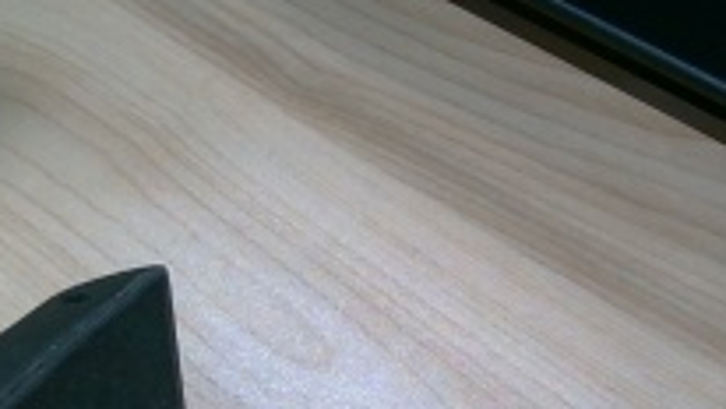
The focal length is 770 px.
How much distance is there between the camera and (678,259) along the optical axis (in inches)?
5.10

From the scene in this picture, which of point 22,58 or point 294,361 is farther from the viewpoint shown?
point 22,58

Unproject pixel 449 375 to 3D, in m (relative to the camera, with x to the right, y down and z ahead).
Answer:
(0.013, 0.025, 0.111)

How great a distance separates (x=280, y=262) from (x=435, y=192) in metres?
0.031

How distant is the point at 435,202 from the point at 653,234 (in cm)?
4.0

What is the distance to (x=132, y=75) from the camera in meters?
0.154

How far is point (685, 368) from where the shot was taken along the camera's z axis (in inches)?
4.47

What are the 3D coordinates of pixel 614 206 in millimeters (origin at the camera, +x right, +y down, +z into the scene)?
(47, 0, 138)

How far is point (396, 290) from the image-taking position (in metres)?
0.121

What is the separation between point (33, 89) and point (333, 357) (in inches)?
3.08

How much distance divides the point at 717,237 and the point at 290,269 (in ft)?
0.253

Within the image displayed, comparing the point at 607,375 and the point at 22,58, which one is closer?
the point at 607,375

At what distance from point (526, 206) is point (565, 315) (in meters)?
0.024

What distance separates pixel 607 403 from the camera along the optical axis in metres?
0.108

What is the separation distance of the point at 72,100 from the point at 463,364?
0.283 ft

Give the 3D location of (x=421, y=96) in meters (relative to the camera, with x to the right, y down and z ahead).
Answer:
(0.012, -0.022, 0.156)

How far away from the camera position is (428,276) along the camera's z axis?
0.124 metres

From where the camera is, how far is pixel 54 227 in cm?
12.6

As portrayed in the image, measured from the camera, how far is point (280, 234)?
128 mm

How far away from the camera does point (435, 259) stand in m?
0.126
